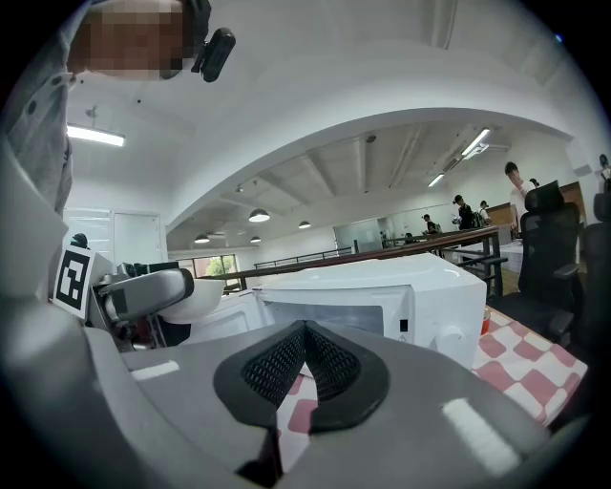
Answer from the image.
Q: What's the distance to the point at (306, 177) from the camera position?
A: Looks like 453.9 cm.
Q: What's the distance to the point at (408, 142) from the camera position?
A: Looks like 280.2 cm.
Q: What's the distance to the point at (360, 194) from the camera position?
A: Looks like 566.3 cm.
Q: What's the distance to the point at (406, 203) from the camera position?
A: Looks like 494.7 cm.
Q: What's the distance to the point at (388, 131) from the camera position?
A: Looks like 259.2 cm.
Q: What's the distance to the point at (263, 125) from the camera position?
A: Looks like 135.6 cm.
